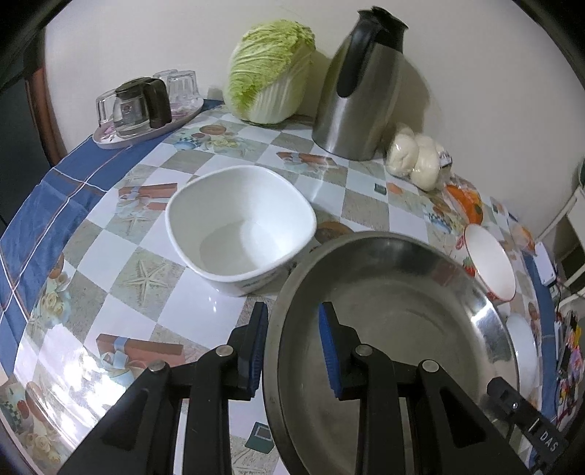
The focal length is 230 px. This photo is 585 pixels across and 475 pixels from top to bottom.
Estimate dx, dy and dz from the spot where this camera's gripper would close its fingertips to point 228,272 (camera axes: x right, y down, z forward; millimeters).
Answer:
(-58, -14, 71)

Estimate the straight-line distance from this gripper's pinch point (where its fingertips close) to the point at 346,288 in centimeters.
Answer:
4.7

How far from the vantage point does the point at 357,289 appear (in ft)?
0.520

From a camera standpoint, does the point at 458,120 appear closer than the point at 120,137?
No

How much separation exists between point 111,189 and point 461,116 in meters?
0.669

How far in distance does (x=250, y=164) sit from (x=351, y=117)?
0.177m

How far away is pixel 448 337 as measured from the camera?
15.7cm

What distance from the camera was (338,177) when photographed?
1.022 ft

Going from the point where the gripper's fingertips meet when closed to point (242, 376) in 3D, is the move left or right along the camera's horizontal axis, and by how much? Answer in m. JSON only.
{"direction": "left", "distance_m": 0.017}

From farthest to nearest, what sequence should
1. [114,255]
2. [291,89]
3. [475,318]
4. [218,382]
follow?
[291,89] > [114,255] > [475,318] > [218,382]

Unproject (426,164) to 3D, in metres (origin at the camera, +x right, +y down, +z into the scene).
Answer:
(0.221, -0.141, 0.301)

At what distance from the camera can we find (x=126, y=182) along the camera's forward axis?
24.6 cm

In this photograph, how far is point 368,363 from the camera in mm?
67

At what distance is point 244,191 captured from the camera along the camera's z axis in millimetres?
211

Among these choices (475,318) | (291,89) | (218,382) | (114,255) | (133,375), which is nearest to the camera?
(218,382)

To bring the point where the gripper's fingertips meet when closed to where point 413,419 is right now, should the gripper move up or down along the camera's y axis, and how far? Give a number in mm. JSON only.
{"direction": "down", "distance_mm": 24}

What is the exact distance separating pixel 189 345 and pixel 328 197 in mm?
232

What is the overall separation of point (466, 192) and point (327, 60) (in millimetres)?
376

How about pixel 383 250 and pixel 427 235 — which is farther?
pixel 427 235

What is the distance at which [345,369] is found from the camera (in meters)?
0.069

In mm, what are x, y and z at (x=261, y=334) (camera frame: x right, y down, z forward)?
(-13, 37, 93)

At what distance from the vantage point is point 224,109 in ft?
1.345

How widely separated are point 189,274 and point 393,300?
0.181 metres

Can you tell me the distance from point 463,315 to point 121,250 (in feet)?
1.174

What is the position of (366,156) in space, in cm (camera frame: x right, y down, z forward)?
(13.4, -16.6, 35.8)

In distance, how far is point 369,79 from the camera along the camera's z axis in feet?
0.809

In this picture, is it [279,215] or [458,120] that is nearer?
[279,215]
